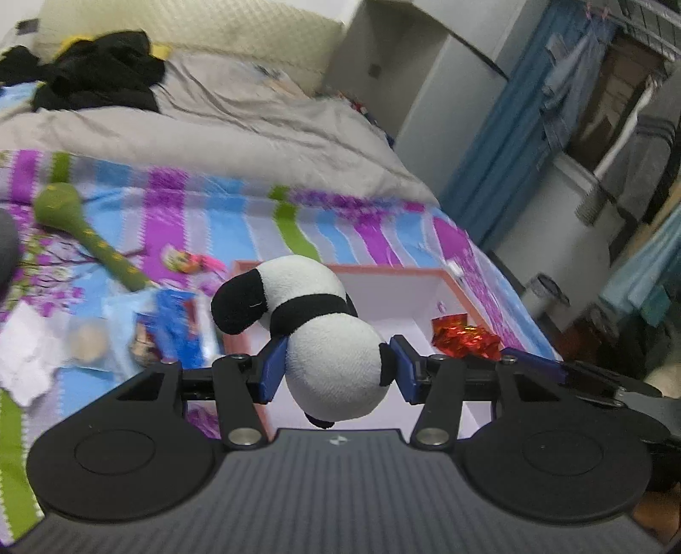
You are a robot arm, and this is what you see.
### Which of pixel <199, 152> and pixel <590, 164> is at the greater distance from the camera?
pixel <590, 164>

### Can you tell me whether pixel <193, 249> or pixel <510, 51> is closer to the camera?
pixel <193, 249>

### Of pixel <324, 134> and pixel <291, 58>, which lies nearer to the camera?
pixel <324, 134>

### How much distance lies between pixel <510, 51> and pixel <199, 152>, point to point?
about 218.3 cm

